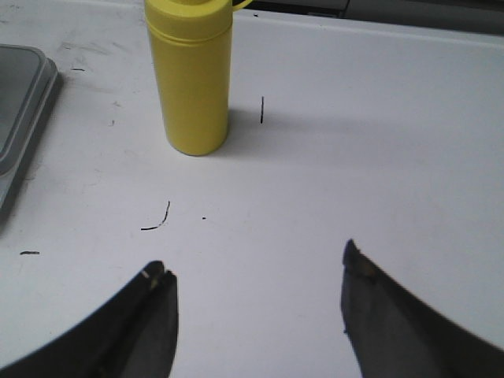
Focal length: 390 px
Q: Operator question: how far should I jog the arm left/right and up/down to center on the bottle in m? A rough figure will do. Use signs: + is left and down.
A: (0.04, -0.07)
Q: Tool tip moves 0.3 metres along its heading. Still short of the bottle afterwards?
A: no
